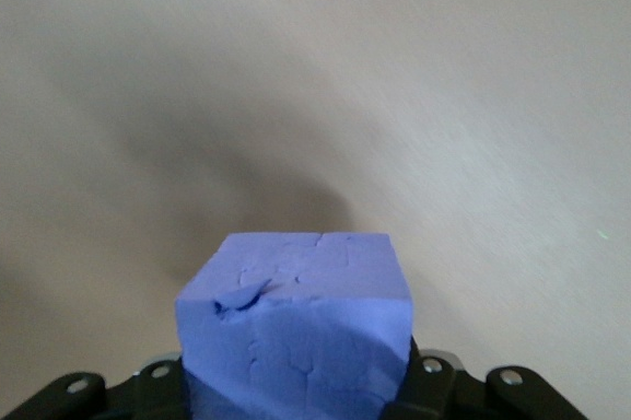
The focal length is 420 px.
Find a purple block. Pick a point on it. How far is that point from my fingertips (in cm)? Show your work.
Where the fingertips would meet: at (308, 323), depth ≈ 16.4 cm
Purple block: at (295, 319), depth ≈ 10.5 cm
Ahead = object depth − fingertip depth = 10.5 − 16.4 = -5.9 cm
Right of the fingertips ≈ 0.1 cm
Down from the fingertips ≈ -2.2 cm
Straight-line distance = √(ahead² + right² + down²) = √((-5.9)² + 0.1² + (-2.2)²) = 6.3 cm
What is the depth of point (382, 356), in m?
0.106
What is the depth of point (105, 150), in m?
0.220
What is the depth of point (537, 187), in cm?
21.4
